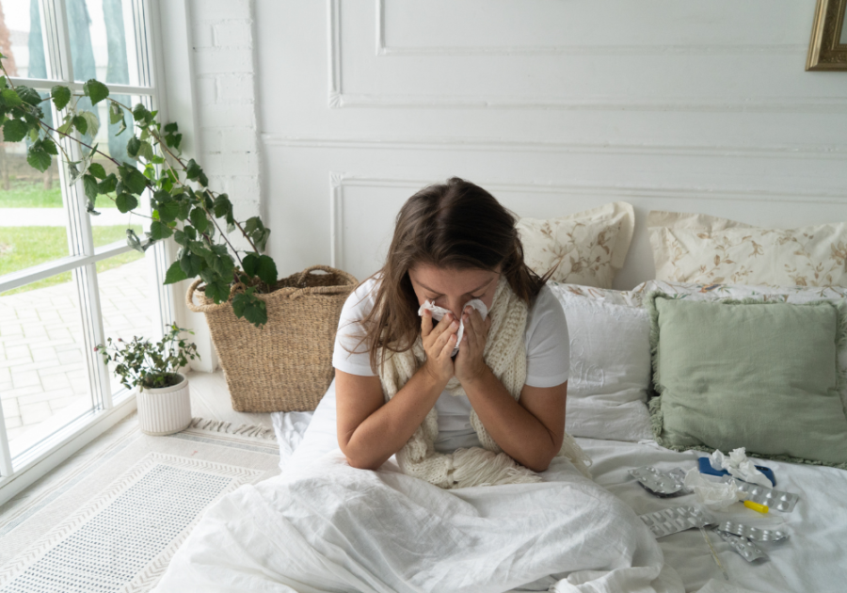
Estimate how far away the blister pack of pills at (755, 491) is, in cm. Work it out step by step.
Edge pixels: (721, 480), (797, 501)
Actual span ≈ 17.2 cm
Span in the image = √((797 - 721)² + (501 - 480)²) = 79 px
Focal length ≈ 590 px
Distance = focal length · actual span / span in the image = 590 · 17.2 / 79 = 128.5 cm
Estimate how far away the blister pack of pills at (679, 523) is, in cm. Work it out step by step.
Edge pixels: (640, 515), (717, 524)
Actual span ≈ 15.7 cm
Span in the image = √((717 - 640)² + (524 - 515)²) = 78 px
Distance = focal length · actual span / span in the image = 590 · 15.7 / 78 = 118.8 cm
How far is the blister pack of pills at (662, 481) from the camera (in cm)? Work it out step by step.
Edge pixels: (628, 471), (685, 474)
Actual span ≈ 12.9 cm
Span in the image = √((685 - 628)² + (474 - 471)²) = 57 px
Distance = focal length · actual span / span in the image = 590 · 12.9 / 57 = 133.5 cm
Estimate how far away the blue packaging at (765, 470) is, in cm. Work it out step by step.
Edge pixels: (698, 463), (774, 477)
Actual span ≈ 18.6 cm
Span in the image = √((774 - 698)² + (477 - 463)²) = 77 px
Distance = focal length · actual span / span in the image = 590 · 18.6 / 77 = 142.5 cm
